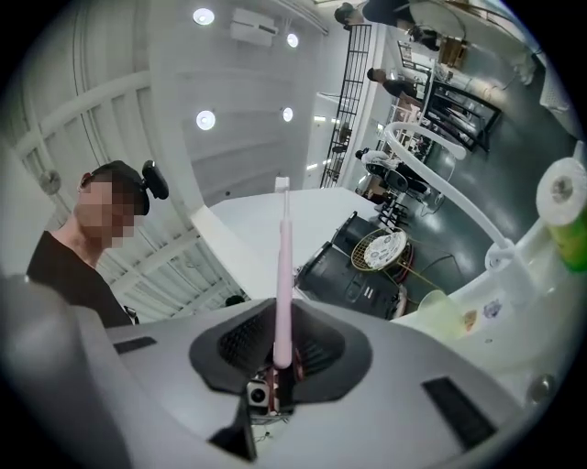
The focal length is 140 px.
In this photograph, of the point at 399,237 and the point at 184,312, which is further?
the point at 184,312

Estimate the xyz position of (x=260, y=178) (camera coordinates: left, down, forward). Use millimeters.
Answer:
(1392, -2906, 6723)

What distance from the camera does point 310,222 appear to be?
2.773 metres

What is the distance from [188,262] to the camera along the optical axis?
214.8 cm

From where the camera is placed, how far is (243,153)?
523.1 centimetres

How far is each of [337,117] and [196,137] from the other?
17.701ft

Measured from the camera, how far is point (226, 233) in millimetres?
1277

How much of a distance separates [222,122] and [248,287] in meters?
5.509

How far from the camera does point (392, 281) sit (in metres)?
1.204

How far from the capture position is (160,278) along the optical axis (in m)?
1.780

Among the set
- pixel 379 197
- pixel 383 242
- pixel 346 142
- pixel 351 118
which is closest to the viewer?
pixel 383 242

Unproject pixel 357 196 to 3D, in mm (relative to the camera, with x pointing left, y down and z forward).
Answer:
(-2043, -1126, 3724)

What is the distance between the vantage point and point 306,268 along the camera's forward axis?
4.537ft

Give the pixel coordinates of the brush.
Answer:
[283,275]

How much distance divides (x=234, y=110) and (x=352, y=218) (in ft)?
17.606

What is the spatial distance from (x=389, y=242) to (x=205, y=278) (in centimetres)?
332.8

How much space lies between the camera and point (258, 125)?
480.1cm

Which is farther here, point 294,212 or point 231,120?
point 231,120
